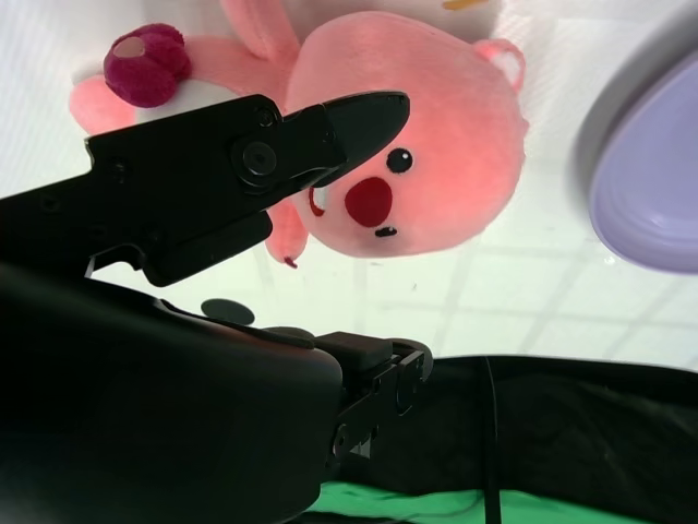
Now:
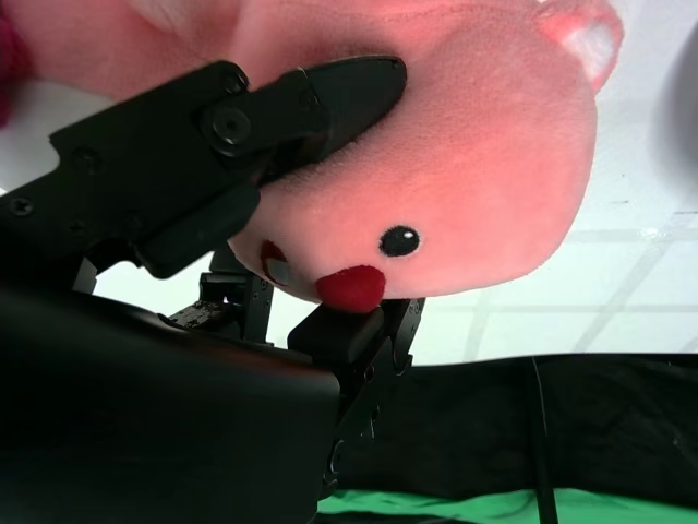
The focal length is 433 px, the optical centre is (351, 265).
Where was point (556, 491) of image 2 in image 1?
[502, 493]
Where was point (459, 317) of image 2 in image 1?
[429, 314]
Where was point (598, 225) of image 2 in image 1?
[533, 244]
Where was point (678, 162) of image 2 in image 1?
[584, 203]
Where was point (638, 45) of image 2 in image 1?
[553, 125]
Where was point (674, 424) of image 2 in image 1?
[606, 440]
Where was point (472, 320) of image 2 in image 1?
[439, 318]
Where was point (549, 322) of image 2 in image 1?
[499, 324]
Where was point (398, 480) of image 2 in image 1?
[362, 476]
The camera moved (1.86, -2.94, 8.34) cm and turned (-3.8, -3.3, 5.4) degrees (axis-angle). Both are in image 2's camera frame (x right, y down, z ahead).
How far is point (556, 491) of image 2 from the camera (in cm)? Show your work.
Same point in image 1: (502, 493)
Lens distortion: small
With the camera's turn undone = (502, 493) rotated by (3.8, 3.3, -5.4) degrees = (545, 446)
Shift in y = 446 - 491 = -45 px
Pixels from centre = 446 - 265 = 181 px
Depth = (focal length * move down - pixels from centre * move ahead) / shift = (433 * (-2.94) - 181 * 8.34) / (-45) = (-1273.02 - 1509.54) / (-45) = -2782.56 / (-45) = 61.8 cm
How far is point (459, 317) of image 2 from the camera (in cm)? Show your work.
Same point in image 1: (429, 314)
Lens distortion: small
With the camera's turn undone = (429, 314) rotated by (3.8, 3.3, -5.4) degrees = (458, 277)
Shift in y = 277 - 317 = -40 px
Pixels from centre = 277 - 265 = 12 px
Depth = (focal length * move down - pixels from centre * move ahead) / shift = (433 * (-2.94) - 12 * 8.34) / (-40) = (-1273.02 - 100.08) / (-40) = -1373.1 / (-40) = 34.3 cm
